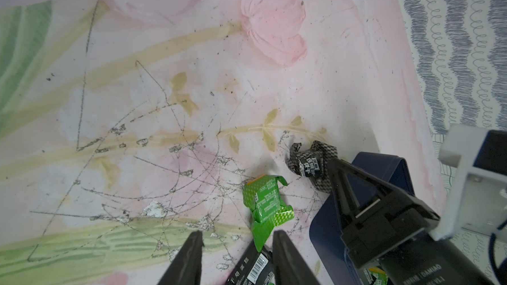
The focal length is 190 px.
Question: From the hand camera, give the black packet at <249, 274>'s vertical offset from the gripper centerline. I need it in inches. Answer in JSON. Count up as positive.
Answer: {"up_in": -5.0}

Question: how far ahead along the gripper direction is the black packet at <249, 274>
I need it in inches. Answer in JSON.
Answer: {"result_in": 2.2}

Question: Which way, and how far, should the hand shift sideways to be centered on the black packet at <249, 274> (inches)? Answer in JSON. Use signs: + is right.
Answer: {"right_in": 0.5}

